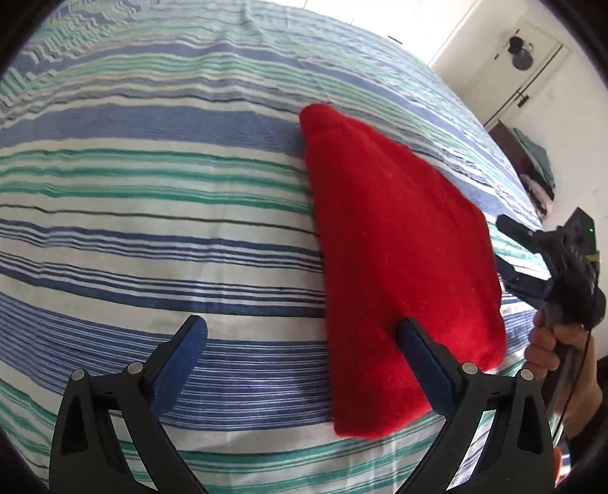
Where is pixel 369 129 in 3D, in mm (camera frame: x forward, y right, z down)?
(192, 64, -116)

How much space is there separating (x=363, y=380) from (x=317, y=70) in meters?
0.397

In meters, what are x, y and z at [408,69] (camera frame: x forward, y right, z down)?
(0.564, 0.373, -0.638)

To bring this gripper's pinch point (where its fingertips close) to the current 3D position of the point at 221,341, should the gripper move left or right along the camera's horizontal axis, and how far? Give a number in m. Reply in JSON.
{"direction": "left", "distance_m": 0.042}

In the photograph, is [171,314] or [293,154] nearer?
[171,314]

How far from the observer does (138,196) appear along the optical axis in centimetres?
12.8

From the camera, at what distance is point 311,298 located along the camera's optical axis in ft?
0.448

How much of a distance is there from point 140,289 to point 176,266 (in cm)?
2.6

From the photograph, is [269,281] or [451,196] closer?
[269,281]

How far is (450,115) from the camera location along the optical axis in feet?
1.447

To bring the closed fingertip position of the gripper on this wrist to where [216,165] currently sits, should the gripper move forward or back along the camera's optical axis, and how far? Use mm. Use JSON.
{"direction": "forward", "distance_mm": 27}

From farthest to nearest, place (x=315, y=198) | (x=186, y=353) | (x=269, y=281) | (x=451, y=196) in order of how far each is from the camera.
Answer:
(x=451, y=196)
(x=315, y=198)
(x=269, y=281)
(x=186, y=353)

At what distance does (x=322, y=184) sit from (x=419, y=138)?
0.793ft

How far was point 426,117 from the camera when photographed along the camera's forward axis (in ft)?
1.129

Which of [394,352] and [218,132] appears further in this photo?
[218,132]

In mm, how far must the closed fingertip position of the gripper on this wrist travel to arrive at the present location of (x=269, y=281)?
26

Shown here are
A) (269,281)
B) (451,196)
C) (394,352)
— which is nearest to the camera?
(394,352)

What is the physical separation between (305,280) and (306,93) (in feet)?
0.766

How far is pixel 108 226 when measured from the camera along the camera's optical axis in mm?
113

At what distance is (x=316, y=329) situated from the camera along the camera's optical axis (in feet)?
0.426

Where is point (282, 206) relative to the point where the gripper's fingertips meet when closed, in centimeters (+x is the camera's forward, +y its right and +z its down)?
(2.8, -1.3, -6.7)

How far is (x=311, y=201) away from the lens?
0.552 feet

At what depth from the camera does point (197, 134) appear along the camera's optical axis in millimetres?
164

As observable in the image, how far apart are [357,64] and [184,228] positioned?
19.73 inches

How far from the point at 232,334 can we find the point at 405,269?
103 millimetres

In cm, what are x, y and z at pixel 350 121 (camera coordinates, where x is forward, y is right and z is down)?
(18.7, 4.5, -12.1)

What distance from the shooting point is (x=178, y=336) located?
0.080m
